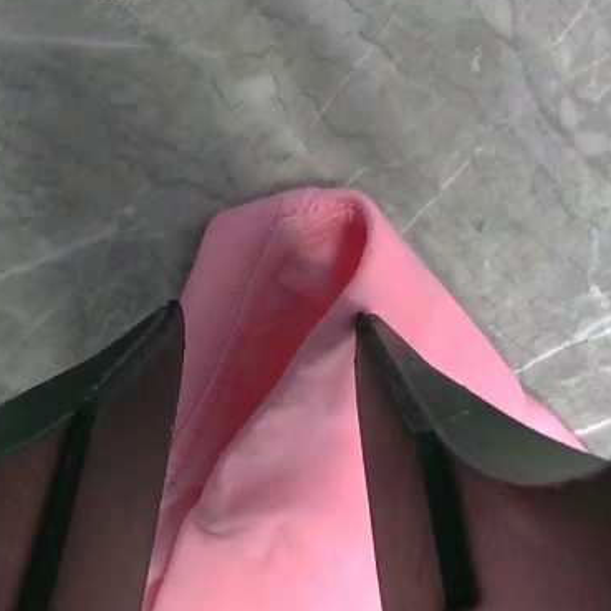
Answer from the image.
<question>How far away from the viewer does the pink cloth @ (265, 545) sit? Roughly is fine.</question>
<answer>18 centimeters</answer>
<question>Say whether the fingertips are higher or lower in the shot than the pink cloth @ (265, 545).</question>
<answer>higher</answer>
